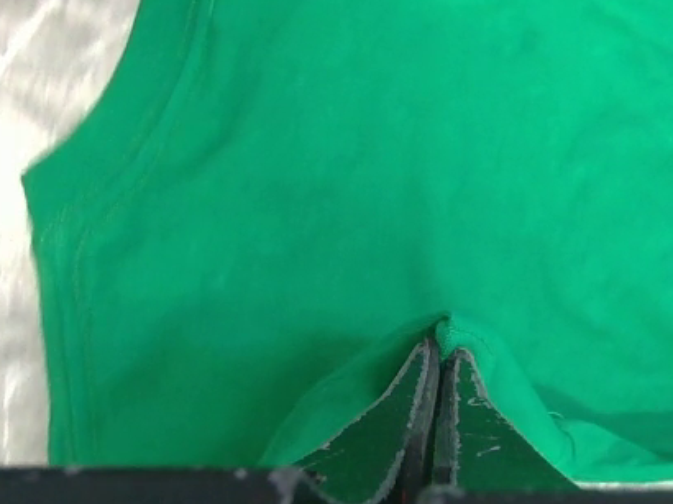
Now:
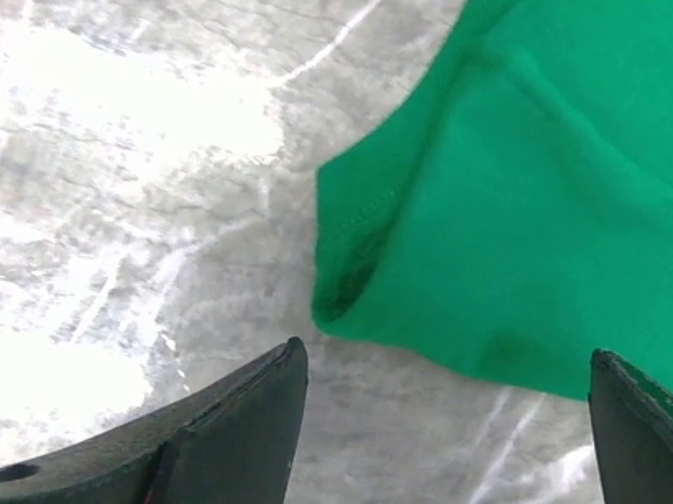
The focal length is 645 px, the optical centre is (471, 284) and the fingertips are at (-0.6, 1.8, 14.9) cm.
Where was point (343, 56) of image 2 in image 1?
[21, 65]
